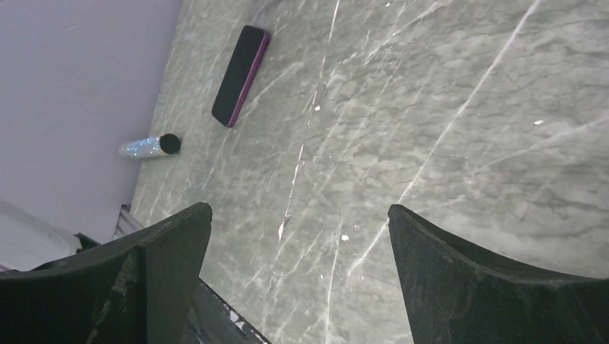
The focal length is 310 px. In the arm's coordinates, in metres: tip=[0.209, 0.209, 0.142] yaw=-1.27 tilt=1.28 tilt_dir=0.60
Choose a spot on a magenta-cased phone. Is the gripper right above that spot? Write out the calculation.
Magenta-cased phone: pixel (240, 74)
Going straight down, the gripper lands at: (421, 229)
Offset right in the image ≈ -0.237 m
Offset up in the image ≈ 0.235 m
Image right, in the arm's axes = (cos(yaw), sin(yaw)) = (cos(-1.27), sin(-1.27)) = (0.296, -0.955)
Image up, in the arm's axes = (-sin(yaw), cos(yaw)) = (0.955, 0.296)
Move = offset right × image right + offset up × image up = -0.237 × (0.296, -0.955) + 0.235 × (0.955, 0.296) = (0.154, 0.296) m
Target = tip + move = (0.209, 0.209) + (0.154, 0.296) = (0.363, 0.505) m
Length of the move = √(0.154² + 0.296²) = 0.334 m
Lined up (within 0.02 m)? 0.334 ≥ 0.02, so no
